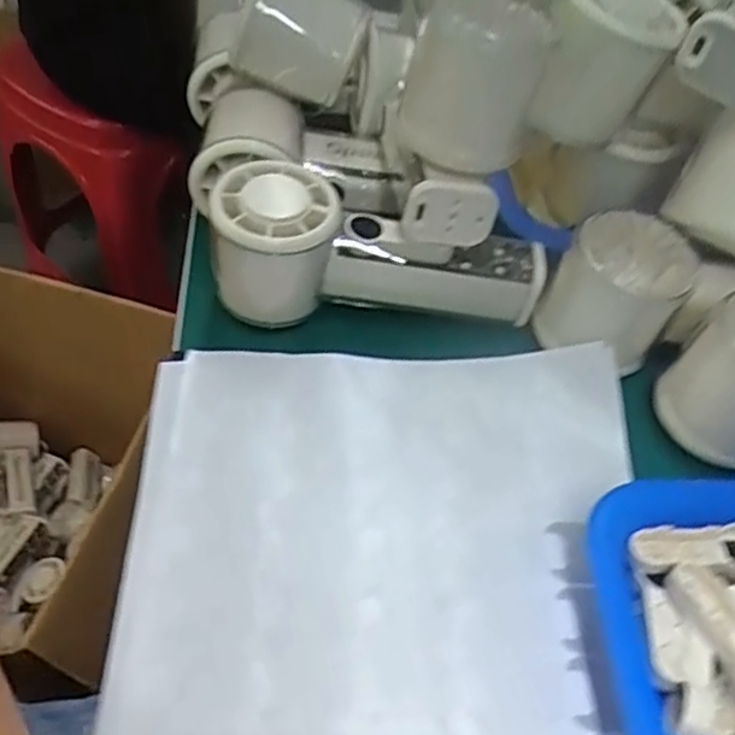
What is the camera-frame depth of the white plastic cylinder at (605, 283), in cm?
33.3
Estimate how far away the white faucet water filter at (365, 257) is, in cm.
34.6
